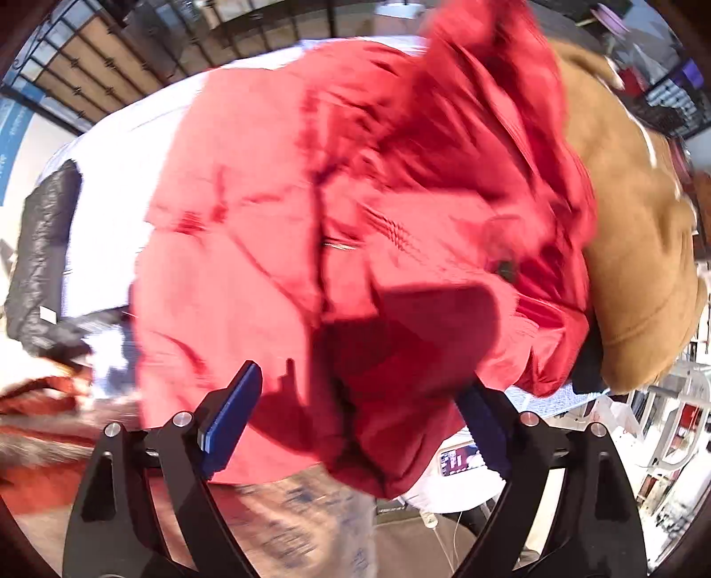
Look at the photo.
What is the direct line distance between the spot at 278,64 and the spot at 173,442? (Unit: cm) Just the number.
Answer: 50.9
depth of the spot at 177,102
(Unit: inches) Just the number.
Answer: 13.8
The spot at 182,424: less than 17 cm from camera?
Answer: yep
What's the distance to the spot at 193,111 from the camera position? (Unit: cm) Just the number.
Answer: 22.1
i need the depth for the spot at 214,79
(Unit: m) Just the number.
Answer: 0.220
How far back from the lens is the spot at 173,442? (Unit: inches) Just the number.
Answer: 2.4
